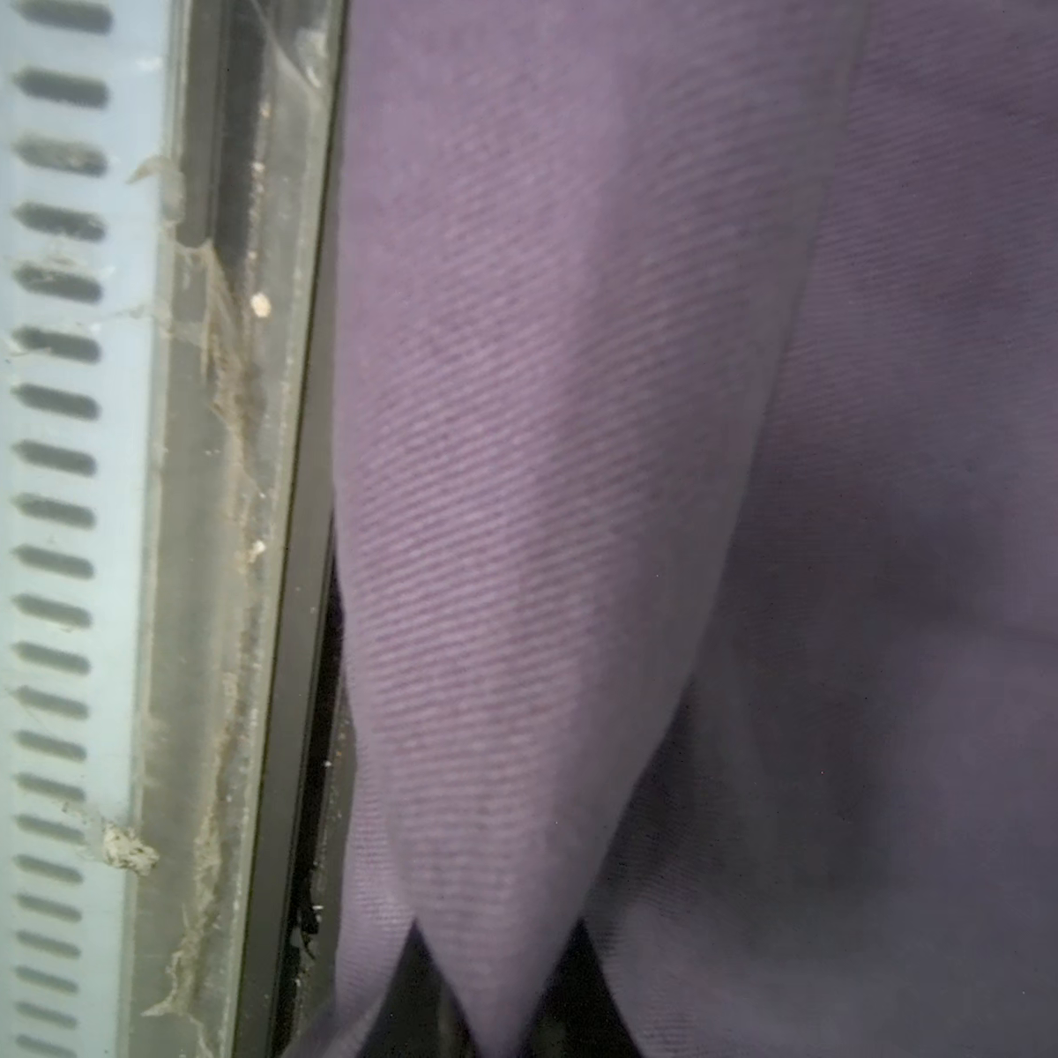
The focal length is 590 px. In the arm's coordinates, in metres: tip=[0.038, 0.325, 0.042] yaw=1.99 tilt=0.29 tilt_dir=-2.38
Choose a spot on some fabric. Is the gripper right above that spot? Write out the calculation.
Fabric: pixel (947, 578)
Going straight down, the gripper lands at: (494, 749)
Error right in the image ~ 0.080 m
Error up in the image ~ 0.041 m
Image right, in the arm's axes = (cos(yaw), sin(yaw)) = (cos(1.99), sin(1.99)) = (-0.407, 0.913)
Image up, in the arm's axes = (-sin(yaw), cos(yaw)) = (-0.913, -0.407)
Move = error right * image right + error up * image up = 0.080 * (-0.407, 0.913) + 0.041 * (-0.913, -0.407) = (-0.070, 0.056) m
Goal = tip + move = (0.038, 0.325) + (-0.070, 0.056) = (-0.032, 0.381) m
Length of the move = sqrt((-0.070)**2 + 0.056**2) = 0.090 m
Lined up (within 0.02 m)? 0.090 >= 0.02, so no
